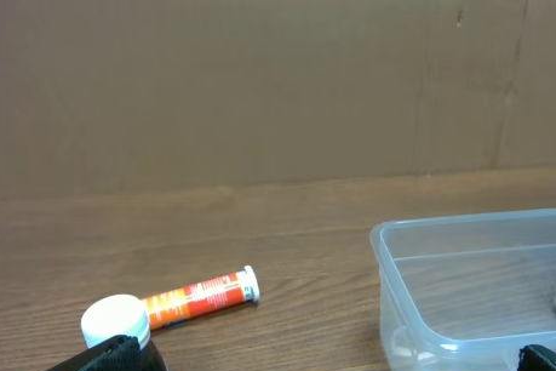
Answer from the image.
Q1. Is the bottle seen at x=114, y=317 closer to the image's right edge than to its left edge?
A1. no

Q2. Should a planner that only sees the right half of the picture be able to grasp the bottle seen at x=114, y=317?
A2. no

